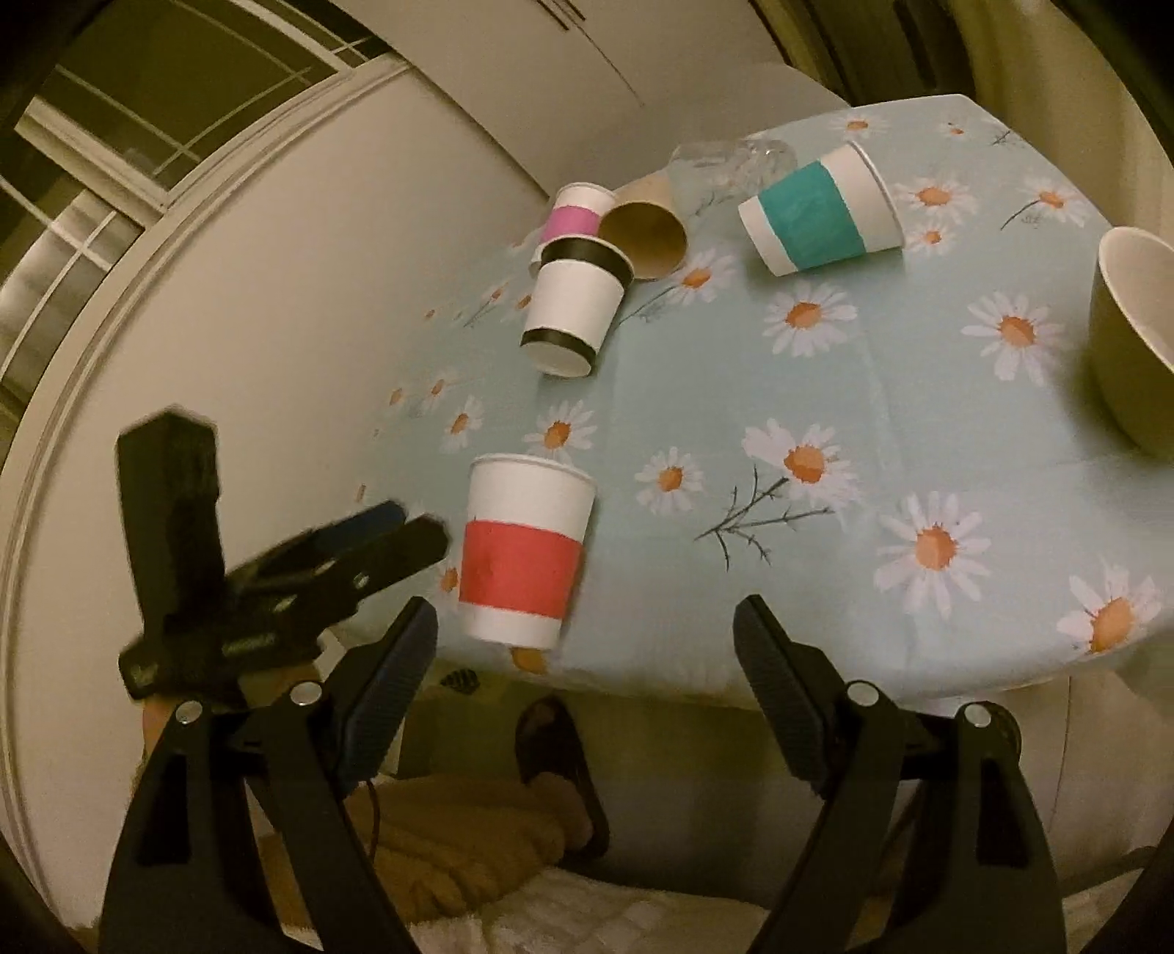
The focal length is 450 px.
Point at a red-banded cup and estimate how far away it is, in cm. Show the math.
Position in the image: (527, 505)
Opposite edges: (505, 643), (537, 457)
Size in pixels = sqrt((537 - 505)^2 + (643 - 457)^2) = 189 px
Real size ≈ 9.1 cm
Distance = focal length * real size / size in pixels = 450 * 9.1 / 189 = 21.7 cm
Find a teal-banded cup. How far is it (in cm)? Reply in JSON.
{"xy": [833, 210], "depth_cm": 18.2}
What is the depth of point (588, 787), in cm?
58.1
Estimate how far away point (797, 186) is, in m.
0.191
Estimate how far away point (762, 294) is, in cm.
25.4
